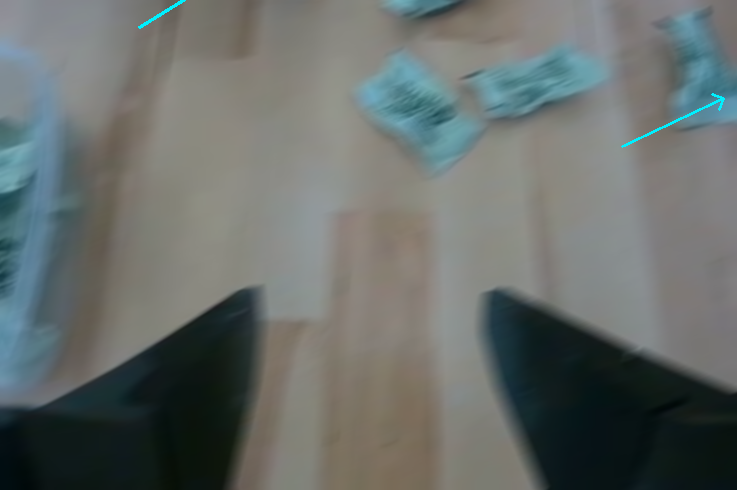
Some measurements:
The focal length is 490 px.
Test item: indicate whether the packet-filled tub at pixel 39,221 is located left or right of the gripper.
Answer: left
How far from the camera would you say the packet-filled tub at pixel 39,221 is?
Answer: approximately 0.169 meters
